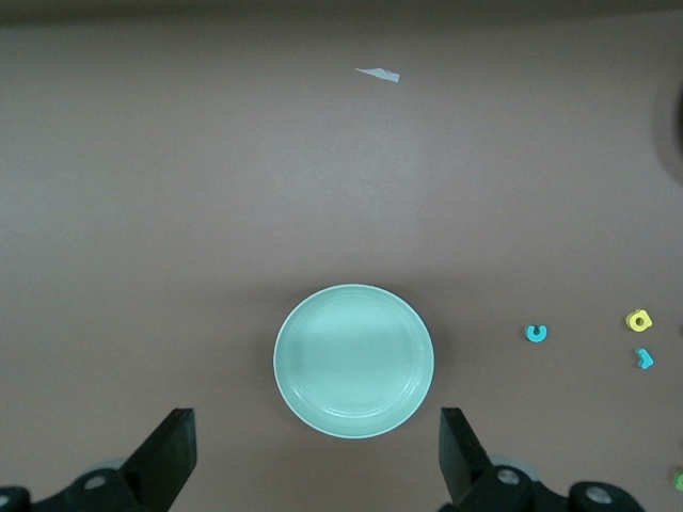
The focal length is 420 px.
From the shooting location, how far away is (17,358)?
0.542m

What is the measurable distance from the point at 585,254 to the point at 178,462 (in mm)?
525

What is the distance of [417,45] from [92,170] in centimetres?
43.1

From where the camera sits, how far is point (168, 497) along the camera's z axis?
0.419ft

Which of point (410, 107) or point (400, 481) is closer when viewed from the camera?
point (410, 107)

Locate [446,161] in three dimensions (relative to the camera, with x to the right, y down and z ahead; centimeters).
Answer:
(12.5, -12.2, 50.7)

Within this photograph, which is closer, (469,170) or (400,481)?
(469,170)

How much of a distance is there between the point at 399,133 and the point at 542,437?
0.434 metres

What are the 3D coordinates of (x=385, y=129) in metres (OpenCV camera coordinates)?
(0.050, -0.160, 0.505)

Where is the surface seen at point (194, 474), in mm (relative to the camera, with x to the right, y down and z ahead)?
(-202, 288, 553)

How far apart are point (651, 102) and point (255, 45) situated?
0.484m

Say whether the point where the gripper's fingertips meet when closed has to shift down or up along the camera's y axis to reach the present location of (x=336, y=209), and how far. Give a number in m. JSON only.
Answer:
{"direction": "up", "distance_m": 0.126}

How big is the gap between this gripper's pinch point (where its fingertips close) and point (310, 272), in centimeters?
36.4

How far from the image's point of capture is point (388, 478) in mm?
547

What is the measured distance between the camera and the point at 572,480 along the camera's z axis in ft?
1.781

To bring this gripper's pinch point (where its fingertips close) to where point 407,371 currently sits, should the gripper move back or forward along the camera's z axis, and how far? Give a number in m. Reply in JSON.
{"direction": "forward", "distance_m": 0.359}

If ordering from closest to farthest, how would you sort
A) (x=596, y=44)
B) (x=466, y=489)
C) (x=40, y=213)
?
(x=466, y=489) < (x=596, y=44) < (x=40, y=213)

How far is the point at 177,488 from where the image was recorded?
132mm

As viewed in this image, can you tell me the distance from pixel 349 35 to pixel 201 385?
1.570ft

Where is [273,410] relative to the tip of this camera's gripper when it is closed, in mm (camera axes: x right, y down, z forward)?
(-83, 134, 377)

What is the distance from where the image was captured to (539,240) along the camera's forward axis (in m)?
0.514

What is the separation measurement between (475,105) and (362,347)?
0.329 metres

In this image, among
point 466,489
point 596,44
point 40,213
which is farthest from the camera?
point 40,213

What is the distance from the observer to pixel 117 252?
0.526 m

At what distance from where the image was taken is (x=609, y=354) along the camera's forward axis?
526 mm

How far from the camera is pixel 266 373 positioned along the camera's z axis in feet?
1.763

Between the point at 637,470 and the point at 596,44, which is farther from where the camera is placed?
the point at 637,470
